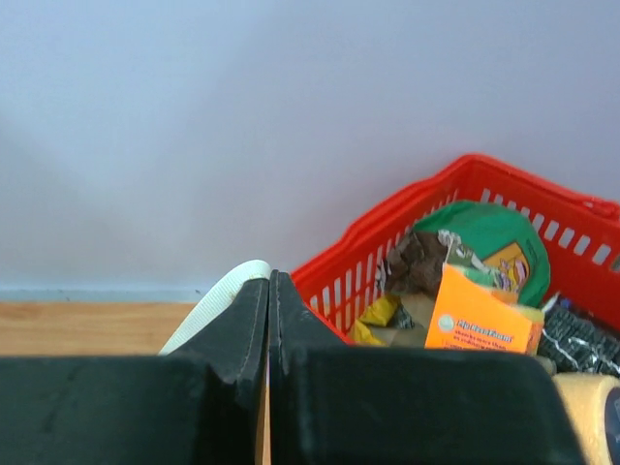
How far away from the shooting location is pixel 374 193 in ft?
1.785

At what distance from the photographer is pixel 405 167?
20.46 inches

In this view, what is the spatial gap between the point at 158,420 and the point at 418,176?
528 millimetres

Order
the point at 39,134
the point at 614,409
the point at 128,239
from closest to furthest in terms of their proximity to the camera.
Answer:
1. the point at 614,409
2. the point at 39,134
3. the point at 128,239

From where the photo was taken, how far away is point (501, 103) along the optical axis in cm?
47.2

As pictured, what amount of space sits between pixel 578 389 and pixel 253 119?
0.391 meters

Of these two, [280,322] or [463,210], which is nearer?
[280,322]

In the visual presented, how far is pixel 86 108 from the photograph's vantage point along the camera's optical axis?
0.443m

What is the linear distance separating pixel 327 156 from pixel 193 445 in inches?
19.07

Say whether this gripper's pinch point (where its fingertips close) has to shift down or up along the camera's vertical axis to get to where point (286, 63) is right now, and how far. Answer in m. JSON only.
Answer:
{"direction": "up", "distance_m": 0.192}

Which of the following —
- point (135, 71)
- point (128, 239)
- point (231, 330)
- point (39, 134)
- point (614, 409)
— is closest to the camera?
point (231, 330)

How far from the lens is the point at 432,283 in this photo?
1.353 feet

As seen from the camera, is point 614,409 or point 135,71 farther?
point 135,71

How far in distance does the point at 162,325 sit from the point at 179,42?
15.27 inches

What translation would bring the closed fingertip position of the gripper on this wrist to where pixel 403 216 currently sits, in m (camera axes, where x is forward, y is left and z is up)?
(0.285, -0.115, 0.033)

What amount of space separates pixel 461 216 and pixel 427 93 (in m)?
0.137

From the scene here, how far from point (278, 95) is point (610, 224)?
1.159 feet

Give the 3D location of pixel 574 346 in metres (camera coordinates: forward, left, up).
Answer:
(0.412, -0.246, -0.106)

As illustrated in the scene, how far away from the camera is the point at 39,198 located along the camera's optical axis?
520 mm

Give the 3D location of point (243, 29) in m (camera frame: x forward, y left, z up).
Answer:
(0.404, 0.066, 0.201)

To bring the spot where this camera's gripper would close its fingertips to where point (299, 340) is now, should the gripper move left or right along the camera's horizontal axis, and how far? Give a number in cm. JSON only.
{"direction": "right", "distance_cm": 1.9}

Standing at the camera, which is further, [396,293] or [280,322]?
[396,293]

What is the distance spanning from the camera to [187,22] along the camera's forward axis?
1.298 ft

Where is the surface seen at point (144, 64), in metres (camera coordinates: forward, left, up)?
(0.417, 0.173, 0.176)

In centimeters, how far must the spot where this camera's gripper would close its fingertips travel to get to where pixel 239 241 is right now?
44.7

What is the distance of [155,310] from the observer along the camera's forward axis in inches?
24.12

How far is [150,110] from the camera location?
0.452 meters
